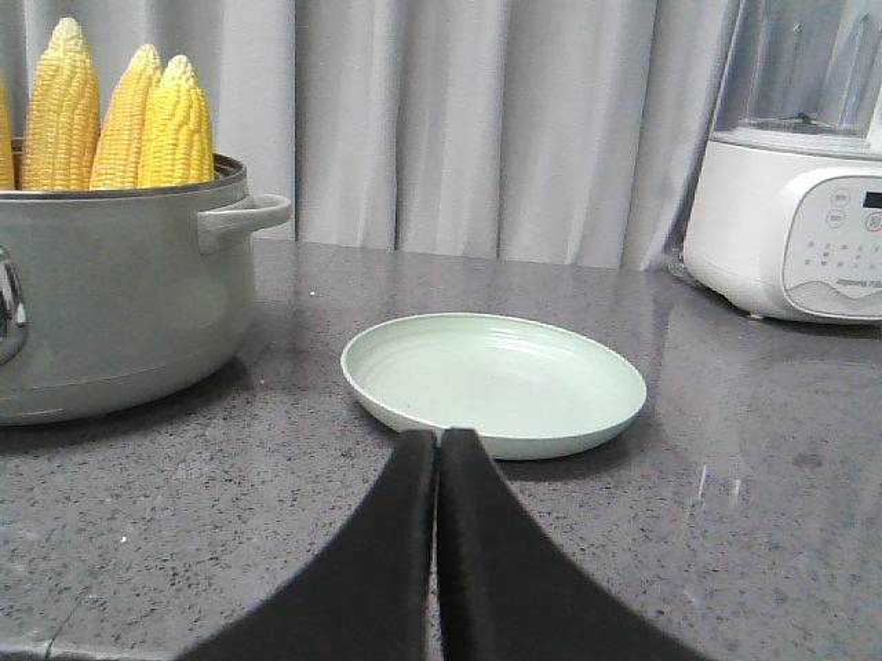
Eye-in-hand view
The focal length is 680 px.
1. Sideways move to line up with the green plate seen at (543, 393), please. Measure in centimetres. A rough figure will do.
Right 7cm.
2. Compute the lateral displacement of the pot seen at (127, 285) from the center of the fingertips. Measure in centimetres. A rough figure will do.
Left 16cm.
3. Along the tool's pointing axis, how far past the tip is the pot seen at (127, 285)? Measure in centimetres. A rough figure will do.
25cm.
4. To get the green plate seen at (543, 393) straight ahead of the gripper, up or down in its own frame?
Down.
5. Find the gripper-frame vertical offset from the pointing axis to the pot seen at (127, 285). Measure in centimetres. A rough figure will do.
Down 5cm.
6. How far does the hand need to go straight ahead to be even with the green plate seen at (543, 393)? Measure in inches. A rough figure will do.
12in.
